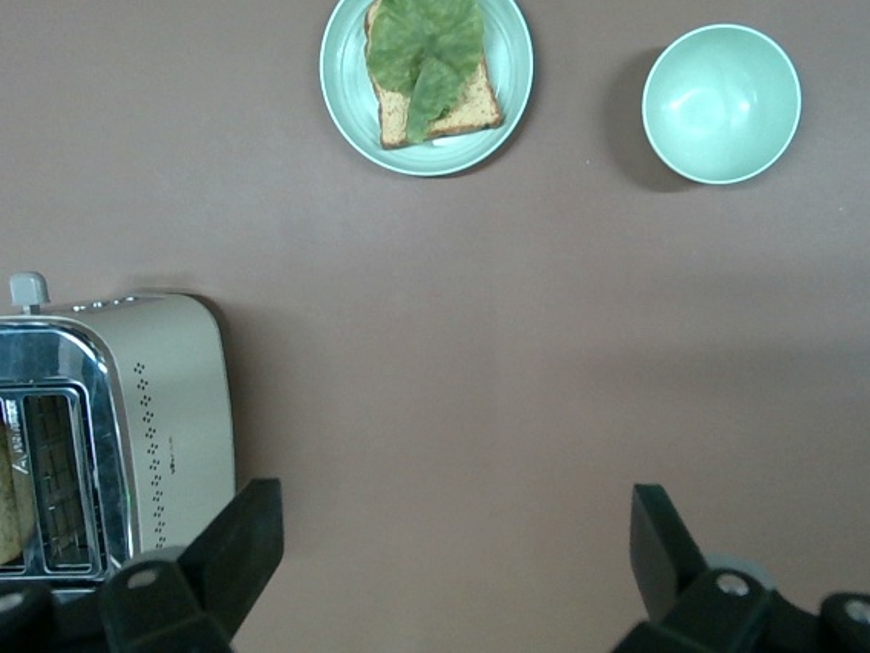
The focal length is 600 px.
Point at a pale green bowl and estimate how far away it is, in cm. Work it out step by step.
Position in the image: (723, 89)
Edges: (642, 104), (800, 104)
Size in the image = 800 - 642 = 158 px
True size ≈ 13.3 cm
Depth = focal length * true size / size in the image = 600 * 13.3 / 158 = 50.5 cm
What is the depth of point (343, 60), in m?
0.560
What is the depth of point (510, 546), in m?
0.618
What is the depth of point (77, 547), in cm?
46.3
